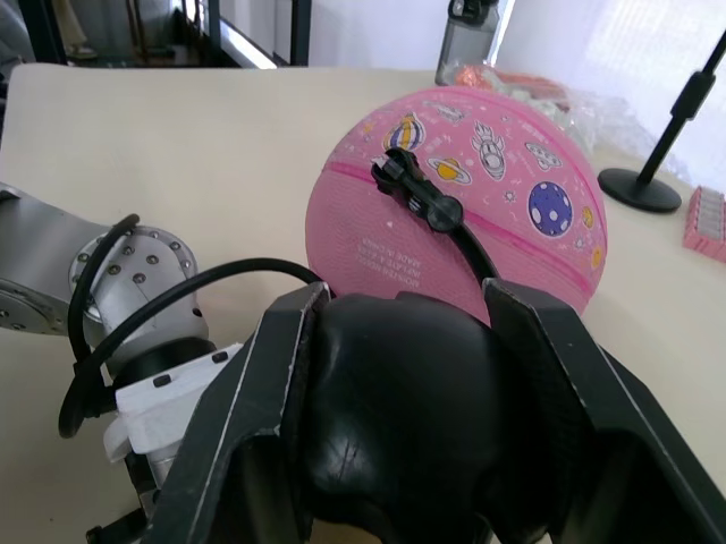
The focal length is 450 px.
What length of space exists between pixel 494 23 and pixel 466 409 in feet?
2.69

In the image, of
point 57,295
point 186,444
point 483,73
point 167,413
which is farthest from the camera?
point 483,73

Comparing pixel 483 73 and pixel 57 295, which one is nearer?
pixel 57 295

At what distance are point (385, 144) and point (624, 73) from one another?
71.6cm

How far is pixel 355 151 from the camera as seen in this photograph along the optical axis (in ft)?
0.78

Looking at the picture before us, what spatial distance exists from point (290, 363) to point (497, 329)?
44 millimetres

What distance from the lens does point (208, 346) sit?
213 millimetres

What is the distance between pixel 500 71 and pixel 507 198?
0.59 metres

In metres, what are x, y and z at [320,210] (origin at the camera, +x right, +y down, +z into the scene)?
(-0.024, -0.034, 0.249)

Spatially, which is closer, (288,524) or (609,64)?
(288,524)

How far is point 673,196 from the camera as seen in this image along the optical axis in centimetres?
55.9

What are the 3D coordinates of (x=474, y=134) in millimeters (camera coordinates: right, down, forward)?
(55, -68, 220)

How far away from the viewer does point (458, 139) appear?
0.22 metres

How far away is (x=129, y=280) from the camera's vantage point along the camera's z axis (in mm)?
208

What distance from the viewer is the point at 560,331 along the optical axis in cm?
6.8

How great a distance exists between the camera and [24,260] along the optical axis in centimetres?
19.3

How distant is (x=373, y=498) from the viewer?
0.06 metres

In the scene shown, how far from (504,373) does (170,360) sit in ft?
0.53

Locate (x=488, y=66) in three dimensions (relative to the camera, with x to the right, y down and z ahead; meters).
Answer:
(0.200, -0.328, 0.708)

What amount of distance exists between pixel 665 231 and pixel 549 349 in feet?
1.77

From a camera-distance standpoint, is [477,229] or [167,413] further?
[477,229]

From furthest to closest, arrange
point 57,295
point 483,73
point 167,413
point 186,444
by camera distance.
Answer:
point 483,73 → point 57,295 → point 167,413 → point 186,444

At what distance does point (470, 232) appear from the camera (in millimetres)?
199
